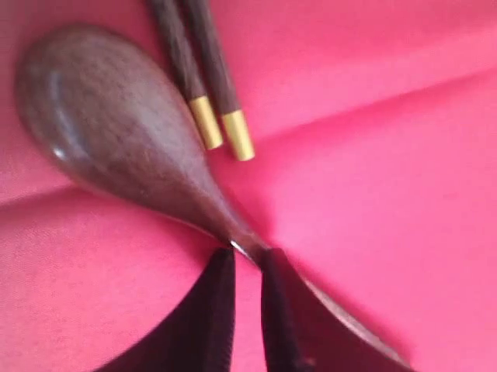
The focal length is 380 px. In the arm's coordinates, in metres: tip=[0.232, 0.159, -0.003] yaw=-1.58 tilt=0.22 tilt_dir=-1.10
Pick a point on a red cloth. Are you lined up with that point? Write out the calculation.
Red cloth: pixel (368, 96)
Going straight down, the gripper lands at: (248, 270)
Error right in the picture ≈ 0.042 m
Error up in the picture ≈ 0.055 m
Picture right, in the arm's axes = (cos(yaw), sin(yaw)) = (cos(-1.58), sin(-1.58)) = (-0.009, -1.000)
Picture up, in the arm's axes = (-sin(yaw), cos(yaw)) = (1.000, -0.009)
Move = error right · picture right + error up · picture up = 0.042 · (-0.009, -1.000) + 0.055 · (1.000, -0.009) = (0.055, -0.042) m
Goal = tip + move = (0.232, 0.159) + (0.055, -0.042) = (0.287, 0.117) m
Distance to move = √(0.055² + (-0.042)²) = 0.069 m
Lined up (within 0.02 m)? 0.069 ≥ 0.02, so no
